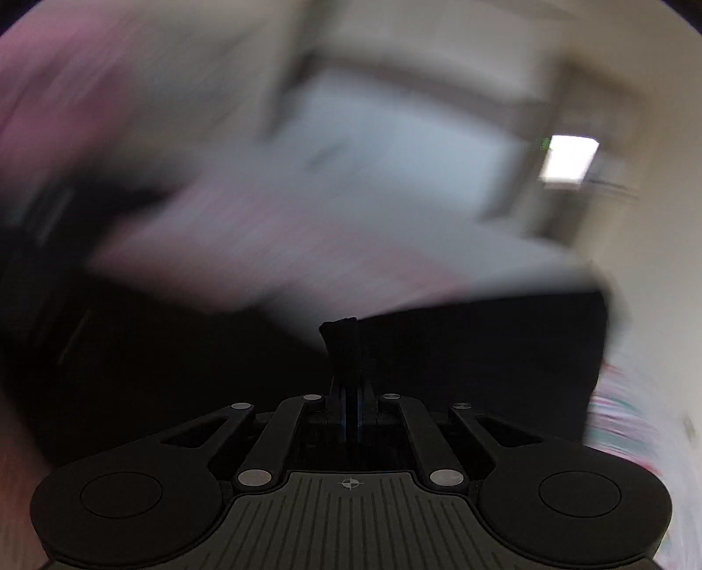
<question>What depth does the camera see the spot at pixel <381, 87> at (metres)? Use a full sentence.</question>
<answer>The camera sees the spot at pixel <381, 87> at a depth of 1.86m.</answer>
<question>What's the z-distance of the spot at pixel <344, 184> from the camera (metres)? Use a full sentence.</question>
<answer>The camera's distance to the spot at pixel <344, 184> comes out to 0.89m.</answer>
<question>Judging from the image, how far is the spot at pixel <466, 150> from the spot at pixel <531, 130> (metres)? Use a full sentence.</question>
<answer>Between the spot at pixel <466, 150> and the spot at pixel <531, 130>, the distance is 0.47m.</answer>
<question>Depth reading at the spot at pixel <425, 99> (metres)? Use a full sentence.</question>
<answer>The estimated depth of the spot at pixel <425, 99> from the camera is 1.81m.</answer>
